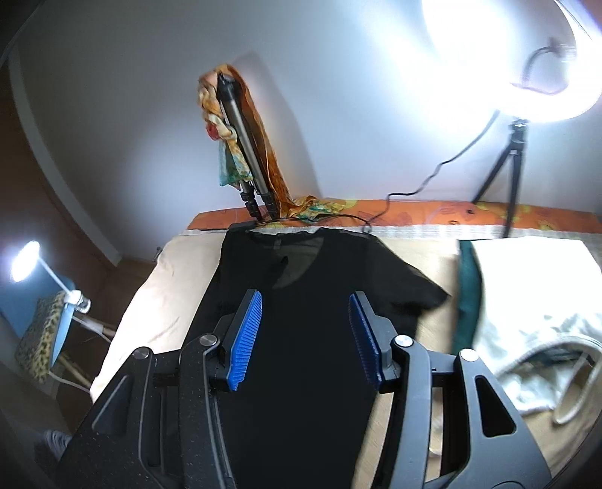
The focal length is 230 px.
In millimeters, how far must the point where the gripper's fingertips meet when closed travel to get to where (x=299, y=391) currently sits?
182

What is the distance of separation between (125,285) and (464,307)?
162.4 centimetres

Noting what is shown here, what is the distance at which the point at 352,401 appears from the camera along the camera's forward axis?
0.21 metres

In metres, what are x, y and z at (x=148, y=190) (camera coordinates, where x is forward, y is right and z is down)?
(0.639, -0.510, -0.154)

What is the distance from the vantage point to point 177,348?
0.33m

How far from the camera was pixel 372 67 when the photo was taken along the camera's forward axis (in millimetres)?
265

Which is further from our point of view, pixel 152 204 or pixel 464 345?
pixel 152 204

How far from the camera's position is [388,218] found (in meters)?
0.42

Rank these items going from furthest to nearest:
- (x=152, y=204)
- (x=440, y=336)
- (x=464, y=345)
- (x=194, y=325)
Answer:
(x=152, y=204)
(x=194, y=325)
(x=440, y=336)
(x=464, y=345)

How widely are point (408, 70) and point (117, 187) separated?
0.99m

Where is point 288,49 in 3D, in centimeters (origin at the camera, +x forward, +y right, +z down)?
(27.4, -2.1, -29.3)

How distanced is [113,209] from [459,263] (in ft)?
4.20

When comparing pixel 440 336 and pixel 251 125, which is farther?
pixel 251 125

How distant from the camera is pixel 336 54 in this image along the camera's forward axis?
26.5 centimetres

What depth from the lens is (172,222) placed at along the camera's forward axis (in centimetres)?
74.8

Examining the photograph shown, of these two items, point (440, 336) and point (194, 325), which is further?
point (194, 325)

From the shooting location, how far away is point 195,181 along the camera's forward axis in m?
0.55

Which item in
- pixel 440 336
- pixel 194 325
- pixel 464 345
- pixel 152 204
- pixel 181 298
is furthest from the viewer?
pixel 152 204

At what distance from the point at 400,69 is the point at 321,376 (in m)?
0.43

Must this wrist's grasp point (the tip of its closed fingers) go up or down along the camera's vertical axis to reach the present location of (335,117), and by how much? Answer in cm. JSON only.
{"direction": "up", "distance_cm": 23.5}

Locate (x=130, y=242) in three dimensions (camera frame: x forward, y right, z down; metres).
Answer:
(1.060, -0.981, 0.032)

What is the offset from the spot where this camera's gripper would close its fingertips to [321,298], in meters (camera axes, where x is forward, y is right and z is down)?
(0.194, 0.027, 0.052)

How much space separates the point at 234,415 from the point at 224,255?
0.30 meters

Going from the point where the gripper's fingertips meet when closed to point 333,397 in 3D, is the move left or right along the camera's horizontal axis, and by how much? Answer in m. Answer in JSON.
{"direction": "right", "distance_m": 0.035}

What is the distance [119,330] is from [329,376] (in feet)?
1.61

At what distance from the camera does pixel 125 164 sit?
0.57m

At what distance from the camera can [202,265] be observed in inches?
18.41
